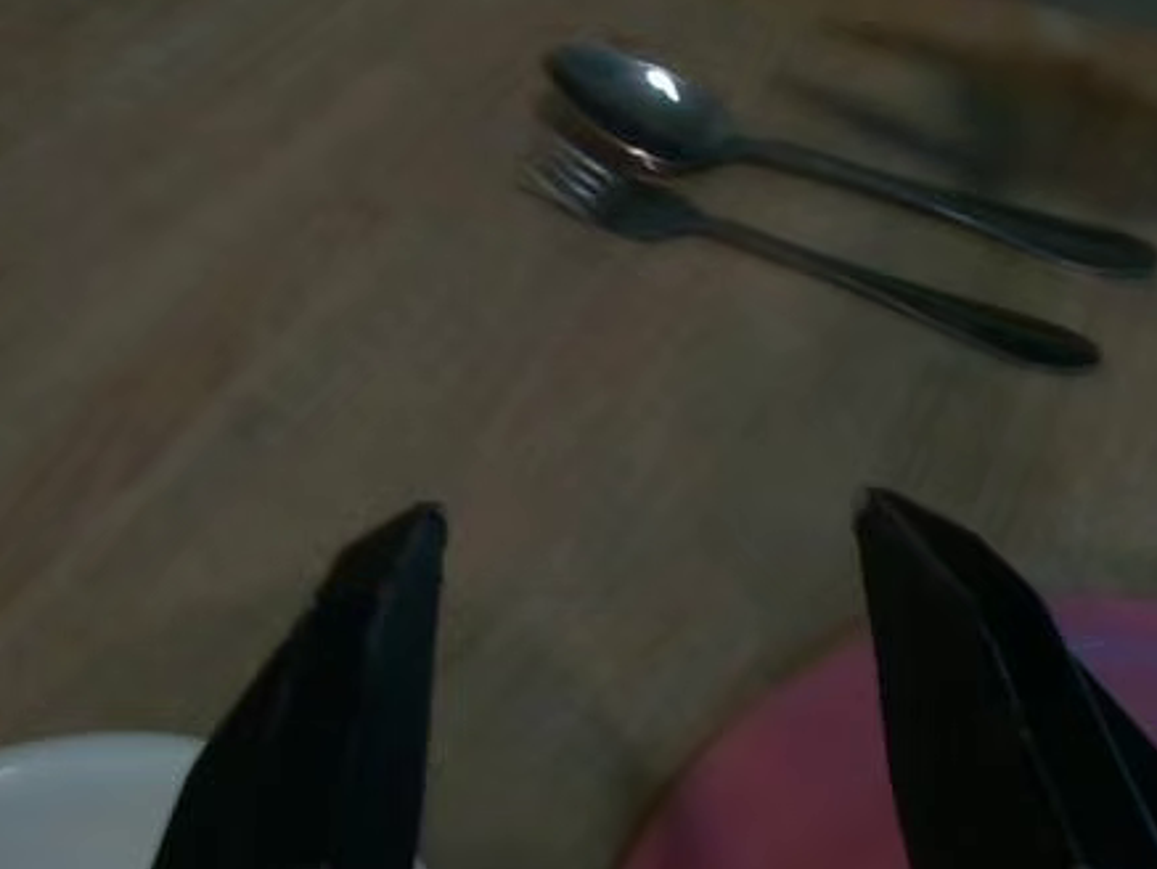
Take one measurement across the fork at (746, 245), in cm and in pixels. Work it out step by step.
Real span ~ 16.8 cm
Edges: (524, 162), (1077, 370)
Span in the image = sqrt((1077 - 524)**2 + (370 - 162)**2) = 591 px
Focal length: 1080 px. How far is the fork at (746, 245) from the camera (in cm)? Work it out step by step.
Depth = focal length * real span / span in the image = 1080 * 16.8 / 591 = 30.7 cm
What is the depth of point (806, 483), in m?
0.26
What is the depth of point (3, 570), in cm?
26.8
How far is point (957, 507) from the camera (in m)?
0.25
